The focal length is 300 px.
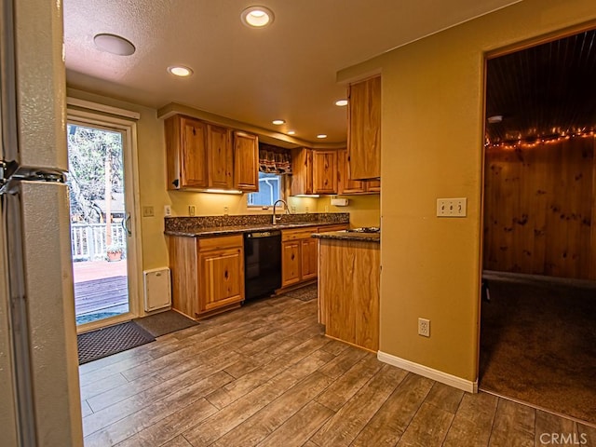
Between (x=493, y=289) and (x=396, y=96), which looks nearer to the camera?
(x=396, y=96)

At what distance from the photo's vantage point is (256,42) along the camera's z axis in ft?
6.67

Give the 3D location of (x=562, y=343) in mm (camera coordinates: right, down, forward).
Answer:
(2229, 1007, 2496)

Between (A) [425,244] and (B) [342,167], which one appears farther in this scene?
(B) [342,167]

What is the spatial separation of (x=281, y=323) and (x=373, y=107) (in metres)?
2.17

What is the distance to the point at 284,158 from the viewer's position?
4941 mm

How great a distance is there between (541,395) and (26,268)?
8.27 feet

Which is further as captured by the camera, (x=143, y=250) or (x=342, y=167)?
(x=342, y=167)

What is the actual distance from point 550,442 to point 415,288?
0.98 metres

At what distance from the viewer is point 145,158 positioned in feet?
10.7

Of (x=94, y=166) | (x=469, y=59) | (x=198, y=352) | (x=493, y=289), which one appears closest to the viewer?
(x=469, y=59)

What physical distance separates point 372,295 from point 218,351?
4.40ft

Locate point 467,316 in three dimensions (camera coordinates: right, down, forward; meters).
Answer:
(1.08, 0.59, 1.88)

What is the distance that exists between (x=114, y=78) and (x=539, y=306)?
5.04m

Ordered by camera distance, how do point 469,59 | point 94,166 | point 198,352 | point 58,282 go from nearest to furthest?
point 58,282 → point 469,59 → point 198,352 → point 94,166

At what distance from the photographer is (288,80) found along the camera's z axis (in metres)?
2.63

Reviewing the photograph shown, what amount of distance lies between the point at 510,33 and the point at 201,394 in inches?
111

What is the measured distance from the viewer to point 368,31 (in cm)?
192

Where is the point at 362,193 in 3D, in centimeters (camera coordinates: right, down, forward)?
(103, -48, 473)

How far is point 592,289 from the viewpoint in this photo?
416 centimetres

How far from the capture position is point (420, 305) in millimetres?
2062

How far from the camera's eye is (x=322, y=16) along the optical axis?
177 centimetres

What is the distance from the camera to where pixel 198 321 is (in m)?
3.07
